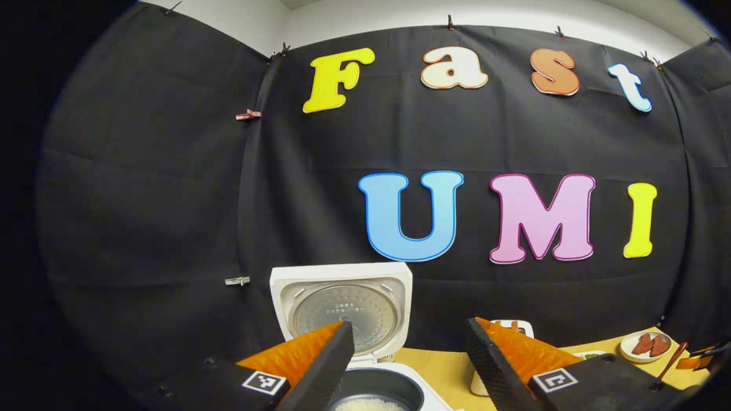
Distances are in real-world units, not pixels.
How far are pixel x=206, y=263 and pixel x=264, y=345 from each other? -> 476 mm
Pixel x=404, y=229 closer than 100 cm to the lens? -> yes
